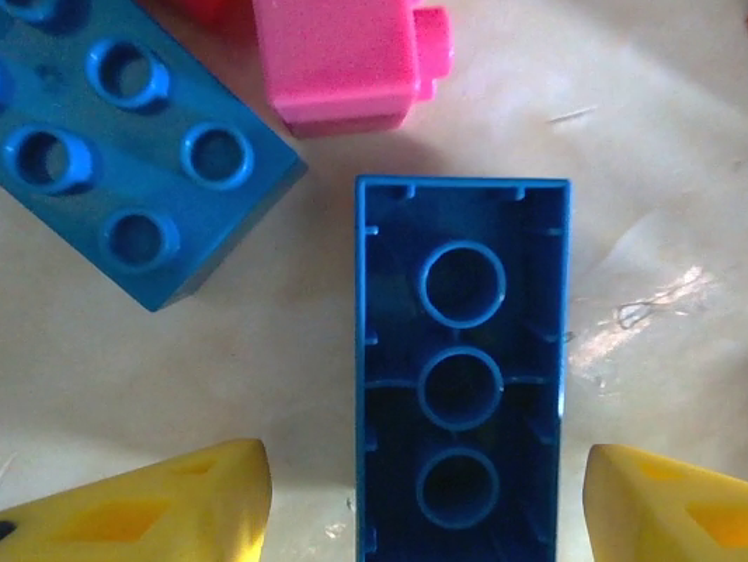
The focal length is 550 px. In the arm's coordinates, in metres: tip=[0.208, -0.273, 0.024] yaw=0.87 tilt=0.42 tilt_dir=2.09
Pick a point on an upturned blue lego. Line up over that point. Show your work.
Upturned blue lego: at (461, 391)
Going straight down, the gripper lands at: (427, 470)
Gap right in the picture ~ 0.005 m
Gap up in the picture ~ 0.014 m
Picture right, in the arm's axes = (cos(yaw), sin(yaw)) = (cos(0.87), sin(0.87)) = (0.645, 0.764)
Picture up, in the arm's axes = (-sin(yaw), cos(yaw)) = (-0.764, 0.645)
Move = gap right * picture right + gap up * picture up = 0.005 * (0.645, 0.764) + 0.014 * (-0.764, 0.645) = (-0.007, 0.013) m
Target = tip + move = (0.208, -0.273) + (-0.007, 0.013) = (0.201, -0.260) m
Length of the move = sqrt((-0.007)**2 + 0.013**2) = 0.015 m
Lined up already (within 0.02 m)? 0.015 < 0.02, so yes
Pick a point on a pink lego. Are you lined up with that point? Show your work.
Pink lego: at (341, 25)
Going straight down, the gripper lands at: (427, 470)
Gap right in the picture ~ -0.014 m
Gap up in the picture ~ 0.065 m
Picture right, in the arm's axes = (cos(yaw), sin(yaw)) = (cos(0.87), sin(0.87)) = (0.645, 0.764)
Picture up, in the arm's axes = (-sin(yaw), cos(yaw)) = (-0.764, 0.645)
Move = gap right * picture right + gap up * picture up = -0.014 * (0.645, 0.764) + 0.065 * (-0.764, 0.645) = (-0.059, 0.031) m
Target = tip + move = (0.208, -0.273) + (-0.059, 0.031) = (0.149, -0.242) m
Length of the move = sqrt((-0.059)**2 + 0.031**2) = 0.067 m
Lined up (within 0.02 m)? 0.067 >= 0.02, so no
